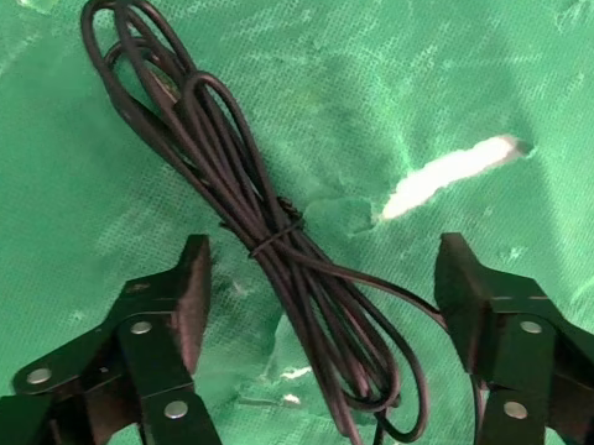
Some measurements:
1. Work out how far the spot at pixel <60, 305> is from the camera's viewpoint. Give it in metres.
0.16
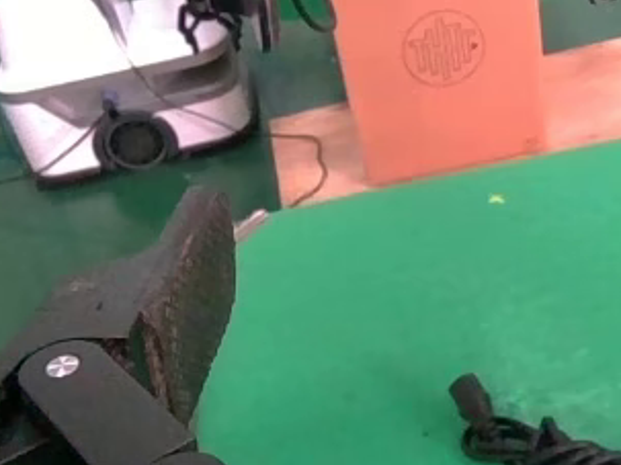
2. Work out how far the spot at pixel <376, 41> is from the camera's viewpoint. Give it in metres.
1.48
